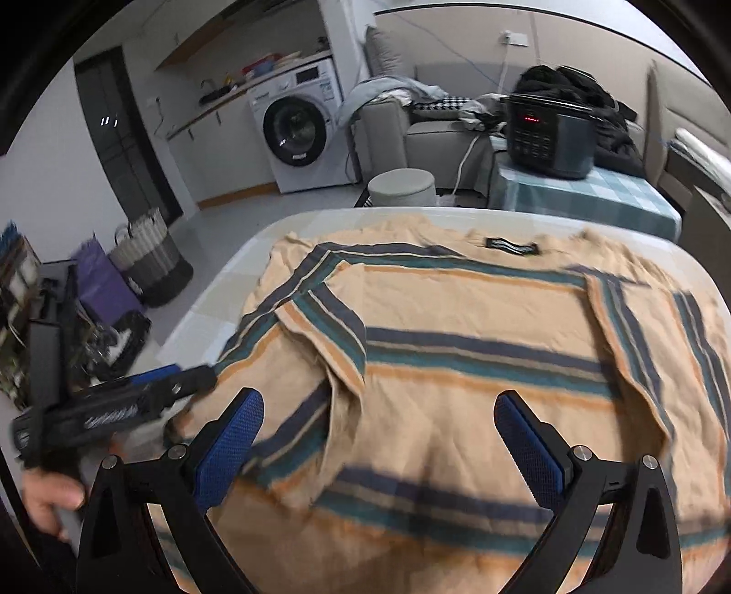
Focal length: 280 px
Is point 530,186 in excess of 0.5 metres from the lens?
Yes
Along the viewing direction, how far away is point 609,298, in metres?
0.203 metres
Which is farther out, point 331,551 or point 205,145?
Point 205,145
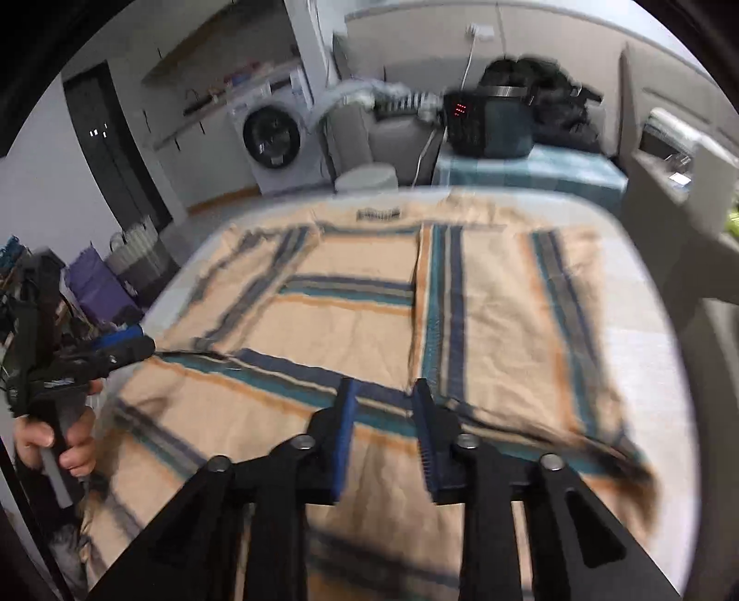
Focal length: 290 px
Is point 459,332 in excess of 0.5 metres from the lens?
No
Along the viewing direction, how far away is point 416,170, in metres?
1.383 metres
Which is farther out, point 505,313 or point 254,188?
Point 254,188
